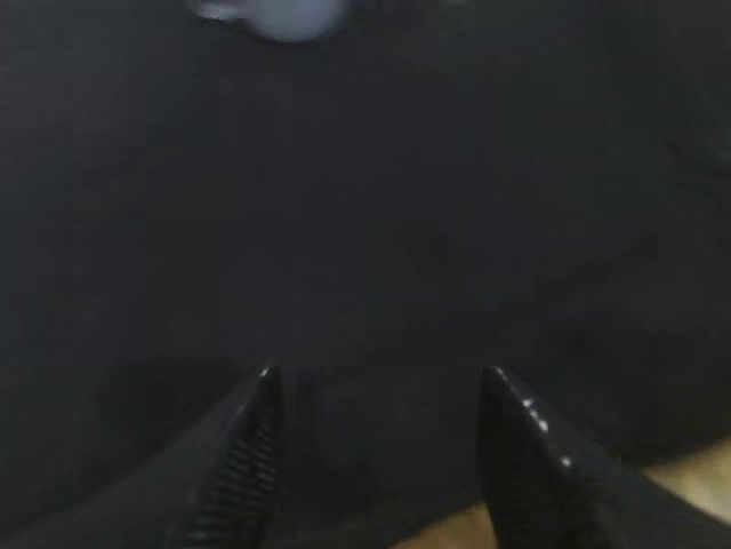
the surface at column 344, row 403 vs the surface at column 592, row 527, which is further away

surface at column 344, row 403

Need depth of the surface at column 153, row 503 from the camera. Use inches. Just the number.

2.9

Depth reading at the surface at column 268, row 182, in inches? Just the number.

15.7

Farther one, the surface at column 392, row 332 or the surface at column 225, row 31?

surface at column 225, row 31

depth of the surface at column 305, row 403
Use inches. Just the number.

12.6

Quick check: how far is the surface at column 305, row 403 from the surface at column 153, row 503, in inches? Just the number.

10.0

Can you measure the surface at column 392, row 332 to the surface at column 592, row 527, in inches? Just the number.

10.4

